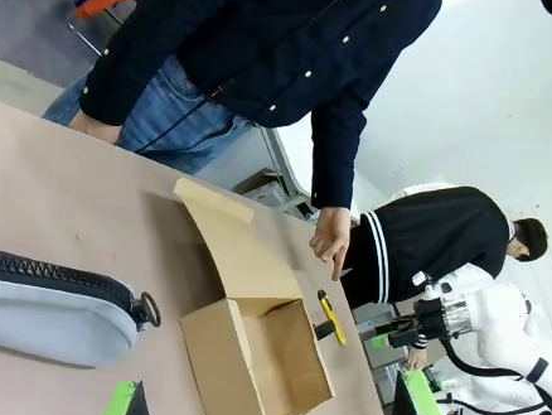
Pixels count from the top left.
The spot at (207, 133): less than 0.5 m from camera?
no

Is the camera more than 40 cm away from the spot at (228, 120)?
yes

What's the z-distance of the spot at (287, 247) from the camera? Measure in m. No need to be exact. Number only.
1.02

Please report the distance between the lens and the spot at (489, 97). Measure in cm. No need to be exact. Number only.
288

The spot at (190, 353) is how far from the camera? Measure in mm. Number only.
585

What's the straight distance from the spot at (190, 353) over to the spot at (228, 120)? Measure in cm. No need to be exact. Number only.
44

